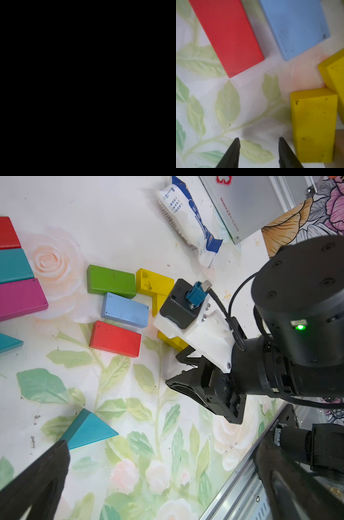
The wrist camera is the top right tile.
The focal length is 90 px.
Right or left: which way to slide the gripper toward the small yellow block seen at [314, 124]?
right
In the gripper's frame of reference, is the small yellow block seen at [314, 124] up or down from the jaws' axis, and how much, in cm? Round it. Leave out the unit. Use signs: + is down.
-3
